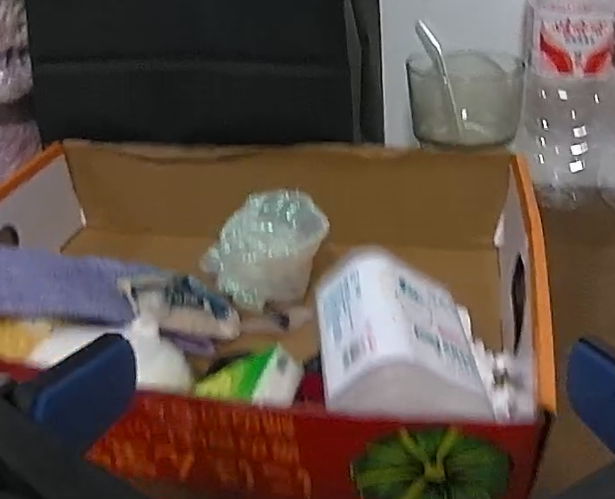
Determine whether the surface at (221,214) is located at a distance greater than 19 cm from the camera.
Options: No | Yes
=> Yes
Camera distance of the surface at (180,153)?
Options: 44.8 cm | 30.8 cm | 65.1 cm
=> 44.8 cm
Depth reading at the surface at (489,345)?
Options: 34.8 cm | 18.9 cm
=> 34.8 cm
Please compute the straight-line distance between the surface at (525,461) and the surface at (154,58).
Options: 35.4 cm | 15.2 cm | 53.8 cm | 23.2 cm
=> 35.4 cm
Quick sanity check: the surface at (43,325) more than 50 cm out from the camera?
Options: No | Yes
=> No
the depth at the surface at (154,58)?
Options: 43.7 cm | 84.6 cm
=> 43.7 cm
